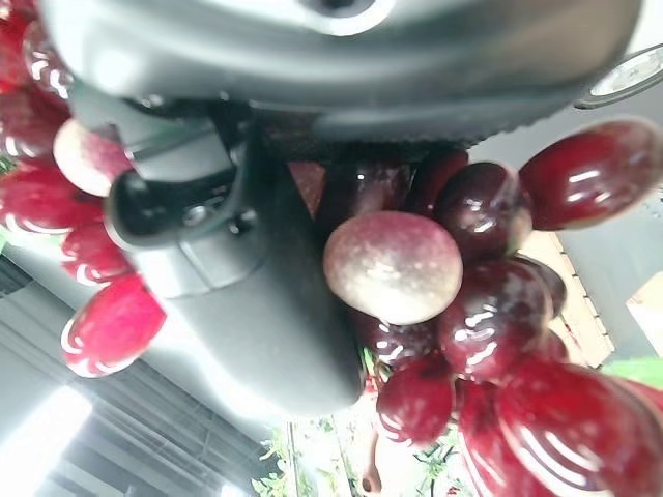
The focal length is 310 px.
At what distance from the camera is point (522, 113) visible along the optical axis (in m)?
0.056

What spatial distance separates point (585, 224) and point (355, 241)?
0.197 ft

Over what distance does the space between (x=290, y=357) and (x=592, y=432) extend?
61 millimetres

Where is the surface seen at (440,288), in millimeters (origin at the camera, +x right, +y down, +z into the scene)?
(23, 6, 66)

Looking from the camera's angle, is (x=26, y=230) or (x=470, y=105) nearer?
(x=470, y=105)

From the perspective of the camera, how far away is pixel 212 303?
0.063 meters

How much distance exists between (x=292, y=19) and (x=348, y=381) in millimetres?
77

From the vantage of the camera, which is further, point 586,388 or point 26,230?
point 26,230

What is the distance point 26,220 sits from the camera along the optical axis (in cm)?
8.6

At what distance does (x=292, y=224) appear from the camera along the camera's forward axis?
0.215 ft

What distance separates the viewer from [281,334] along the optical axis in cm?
6.9

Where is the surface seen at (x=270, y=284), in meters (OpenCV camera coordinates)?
(-0.012, 0.005, 0.062)

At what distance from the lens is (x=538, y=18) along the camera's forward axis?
4.1 centimetres

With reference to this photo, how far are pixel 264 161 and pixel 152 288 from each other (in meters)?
0.033

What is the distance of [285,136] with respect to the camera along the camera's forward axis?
6.5 centimetres

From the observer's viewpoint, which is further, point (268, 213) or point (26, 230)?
point (26, 230)

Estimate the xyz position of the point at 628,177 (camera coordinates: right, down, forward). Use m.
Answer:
(0.067, -0.018, 0.069)

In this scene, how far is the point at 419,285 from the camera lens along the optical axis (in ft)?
0.211

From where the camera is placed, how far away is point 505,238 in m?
0.073

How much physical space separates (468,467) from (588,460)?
3.3 centimetres
